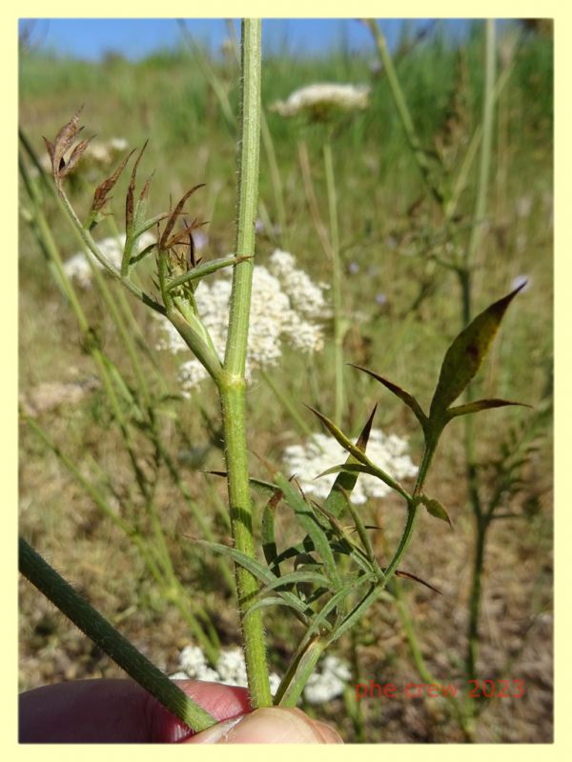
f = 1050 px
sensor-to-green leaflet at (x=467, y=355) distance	0.157m.
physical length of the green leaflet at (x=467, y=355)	0.024m.
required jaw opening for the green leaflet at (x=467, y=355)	0.005m.
